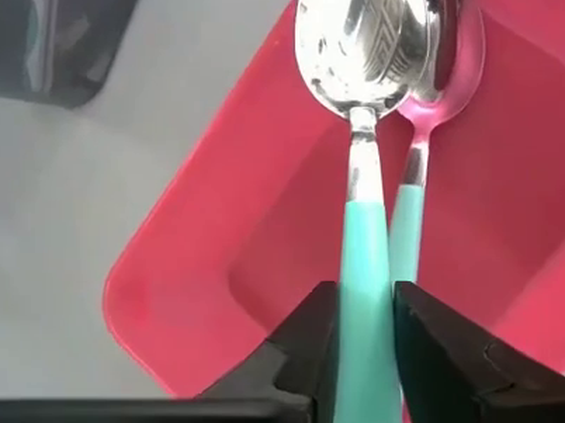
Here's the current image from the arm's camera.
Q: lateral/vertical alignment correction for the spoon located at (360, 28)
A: Left: 0.004 meters and up: 0.062 meters
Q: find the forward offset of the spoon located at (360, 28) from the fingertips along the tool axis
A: ~0.026 meters
